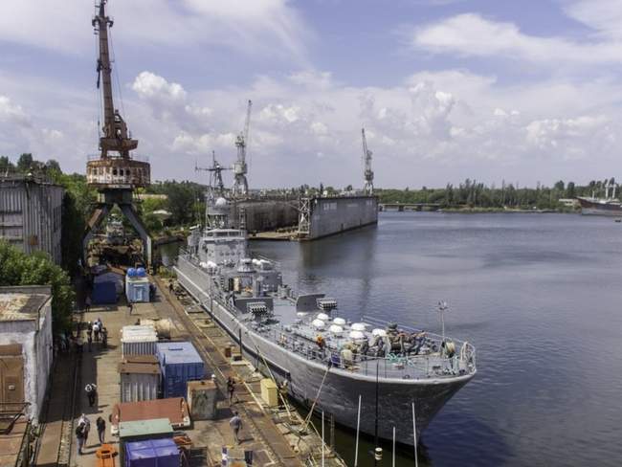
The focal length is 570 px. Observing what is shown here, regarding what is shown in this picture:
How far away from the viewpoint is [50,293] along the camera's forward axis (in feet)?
95.8

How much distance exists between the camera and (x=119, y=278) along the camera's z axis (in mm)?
47656

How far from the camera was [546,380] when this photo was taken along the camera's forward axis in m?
33.9

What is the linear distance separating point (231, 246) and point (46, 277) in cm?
1620

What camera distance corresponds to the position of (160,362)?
1034 inches

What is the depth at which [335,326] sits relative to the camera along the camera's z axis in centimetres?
2833

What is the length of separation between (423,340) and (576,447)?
828 cm

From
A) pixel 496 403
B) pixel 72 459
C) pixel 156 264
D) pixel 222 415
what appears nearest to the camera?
pixel 72 459

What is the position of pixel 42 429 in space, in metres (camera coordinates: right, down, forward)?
(-10.29, 7.51, 21.84)

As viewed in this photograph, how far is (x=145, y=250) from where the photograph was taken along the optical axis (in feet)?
219

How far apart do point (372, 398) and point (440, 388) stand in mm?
2859

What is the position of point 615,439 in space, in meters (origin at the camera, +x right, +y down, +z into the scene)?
(14.29, 9.67, 26.70)

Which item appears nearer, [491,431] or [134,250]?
[491,431]

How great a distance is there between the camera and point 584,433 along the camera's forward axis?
27250 millimetres

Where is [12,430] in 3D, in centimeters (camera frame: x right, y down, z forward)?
(-966, 637, 1845)

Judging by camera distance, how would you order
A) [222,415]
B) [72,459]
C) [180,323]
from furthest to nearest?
[180,323], [222,415], [72,459]

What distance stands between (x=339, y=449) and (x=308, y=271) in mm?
52228

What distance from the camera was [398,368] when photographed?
939 inches

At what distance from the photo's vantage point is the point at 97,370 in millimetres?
28703

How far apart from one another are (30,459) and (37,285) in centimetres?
1277

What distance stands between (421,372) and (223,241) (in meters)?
25.2

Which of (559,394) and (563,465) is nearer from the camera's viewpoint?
(563,465)

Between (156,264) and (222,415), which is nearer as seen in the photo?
(222,415)
